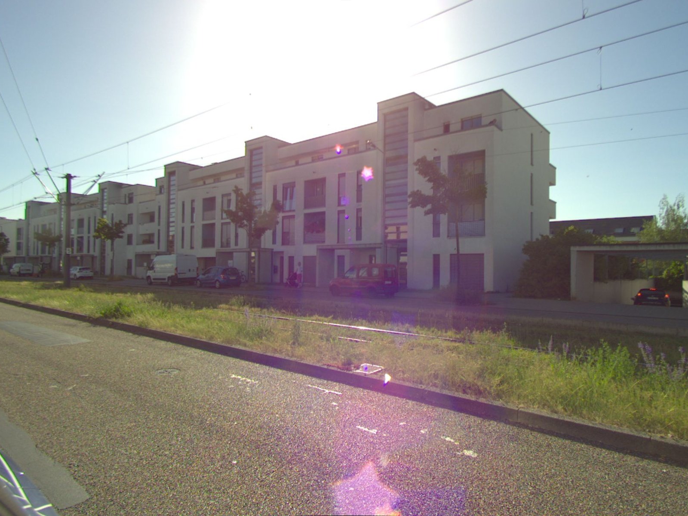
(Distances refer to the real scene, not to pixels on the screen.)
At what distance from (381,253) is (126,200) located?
45.9 m

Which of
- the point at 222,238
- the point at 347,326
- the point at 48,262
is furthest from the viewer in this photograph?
the point at 48,262

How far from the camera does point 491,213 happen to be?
83.6 feet

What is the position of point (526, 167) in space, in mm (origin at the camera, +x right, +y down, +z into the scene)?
(13009, -6287, 30336)

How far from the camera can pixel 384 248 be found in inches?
1044

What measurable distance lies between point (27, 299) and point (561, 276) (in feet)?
76.9

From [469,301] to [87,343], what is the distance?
14.6 metres

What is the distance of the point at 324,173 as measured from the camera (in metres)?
34.4

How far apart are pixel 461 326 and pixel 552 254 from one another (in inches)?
593

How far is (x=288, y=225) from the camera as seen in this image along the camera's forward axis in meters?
37.2

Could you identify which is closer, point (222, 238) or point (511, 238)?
point (511, 238)

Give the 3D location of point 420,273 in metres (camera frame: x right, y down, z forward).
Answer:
(5.11, 0.98, 28.51)

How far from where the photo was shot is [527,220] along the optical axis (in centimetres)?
3024

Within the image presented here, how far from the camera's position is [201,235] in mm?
45925

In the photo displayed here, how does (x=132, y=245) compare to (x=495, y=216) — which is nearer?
(x=495, y=216)

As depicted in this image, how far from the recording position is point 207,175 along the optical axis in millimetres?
47802

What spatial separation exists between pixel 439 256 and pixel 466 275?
220cm

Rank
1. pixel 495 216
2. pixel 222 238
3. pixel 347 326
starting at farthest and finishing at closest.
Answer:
1. pixel 222 238
2. pixel 495 216
3. pixel 347 326

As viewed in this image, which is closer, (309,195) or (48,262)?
(309,195)

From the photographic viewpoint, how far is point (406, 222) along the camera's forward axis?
29.2 meters

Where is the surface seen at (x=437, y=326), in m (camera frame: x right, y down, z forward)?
(2.32, 1.65, 10.64)

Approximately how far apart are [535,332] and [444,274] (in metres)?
17.4

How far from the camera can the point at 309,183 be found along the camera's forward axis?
36.2 metres
